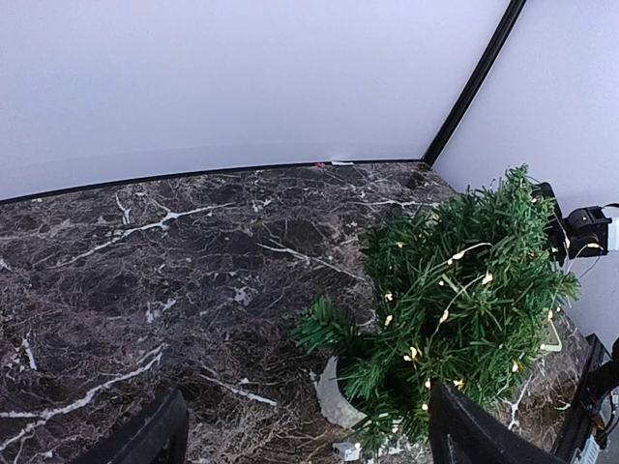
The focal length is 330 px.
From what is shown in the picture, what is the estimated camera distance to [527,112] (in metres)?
0.706

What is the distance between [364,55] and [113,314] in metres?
0.603

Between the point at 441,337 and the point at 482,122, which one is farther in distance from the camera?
the point at 482,122

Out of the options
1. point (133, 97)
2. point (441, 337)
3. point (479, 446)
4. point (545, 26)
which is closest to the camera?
point (479, 446)

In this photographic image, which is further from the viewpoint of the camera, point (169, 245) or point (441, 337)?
point (169, 245)

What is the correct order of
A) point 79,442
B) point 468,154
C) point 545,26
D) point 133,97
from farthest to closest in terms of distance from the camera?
point 468,154 → point 545,26 → point 133,97 → point 79,442

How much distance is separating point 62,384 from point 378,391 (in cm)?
29.7

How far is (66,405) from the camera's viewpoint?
23.5cm

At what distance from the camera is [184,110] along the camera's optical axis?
47.5 cm

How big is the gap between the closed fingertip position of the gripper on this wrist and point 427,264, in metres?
0.119

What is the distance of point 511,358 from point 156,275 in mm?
375

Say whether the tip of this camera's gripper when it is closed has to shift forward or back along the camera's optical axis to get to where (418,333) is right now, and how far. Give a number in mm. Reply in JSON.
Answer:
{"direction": "forward", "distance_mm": 82}

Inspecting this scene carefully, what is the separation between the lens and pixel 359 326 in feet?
1.409

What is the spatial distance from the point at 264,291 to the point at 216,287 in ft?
0.205

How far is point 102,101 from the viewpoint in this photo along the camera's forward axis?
1.267ft

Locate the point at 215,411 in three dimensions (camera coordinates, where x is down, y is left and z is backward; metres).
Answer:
(0.178, 0.086, -0.292)

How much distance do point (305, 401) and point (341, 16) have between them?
0.582 m

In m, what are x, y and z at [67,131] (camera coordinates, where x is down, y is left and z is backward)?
(-0.147, 0.338, -0.382)

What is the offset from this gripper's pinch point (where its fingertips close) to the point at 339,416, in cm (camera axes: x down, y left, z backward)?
(12.9, -3.6, -20.4)

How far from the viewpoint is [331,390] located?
304 mm

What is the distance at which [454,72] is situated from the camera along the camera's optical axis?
2.458ft

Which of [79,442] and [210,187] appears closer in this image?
[79,442]

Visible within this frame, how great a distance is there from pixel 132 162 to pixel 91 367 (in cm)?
33.4

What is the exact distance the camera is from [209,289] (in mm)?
395

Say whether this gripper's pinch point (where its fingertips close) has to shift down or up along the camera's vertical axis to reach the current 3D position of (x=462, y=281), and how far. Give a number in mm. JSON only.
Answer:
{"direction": "up", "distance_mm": 28}

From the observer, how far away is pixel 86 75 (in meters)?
0.347

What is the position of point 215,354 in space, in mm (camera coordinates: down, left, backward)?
(131, 94, -337)
